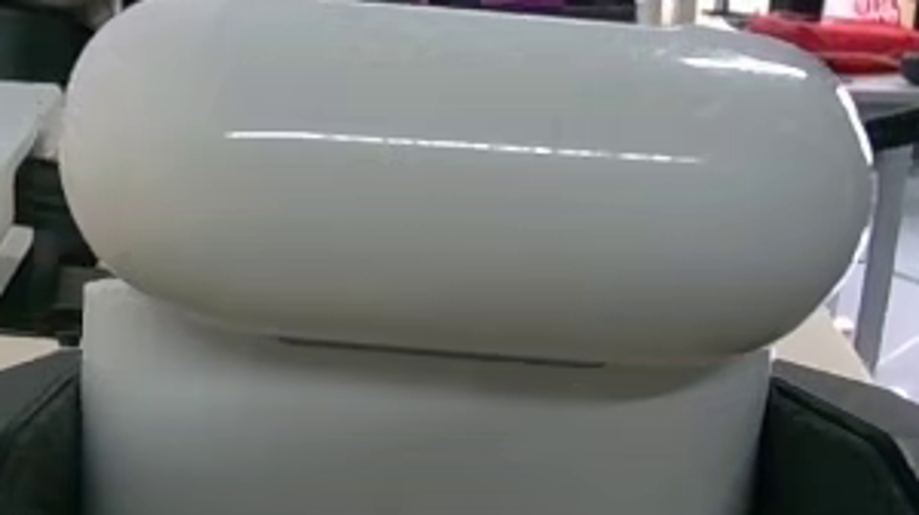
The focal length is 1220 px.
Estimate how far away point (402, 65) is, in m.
0.078
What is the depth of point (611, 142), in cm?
7.6
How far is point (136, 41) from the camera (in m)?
0.082
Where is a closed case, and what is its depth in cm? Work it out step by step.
Pixel: (467, 335)
Opposite edges: (85, 324), (766, 383)
Apparent size = sqrt((766 - 85)**2 + (383 - 324)**2) = 684 px
Actual size ~ 4.9 cm
Depth = focal length * actual size / apparent size = 1220 * 4.9 / 684 = 8.7 cm
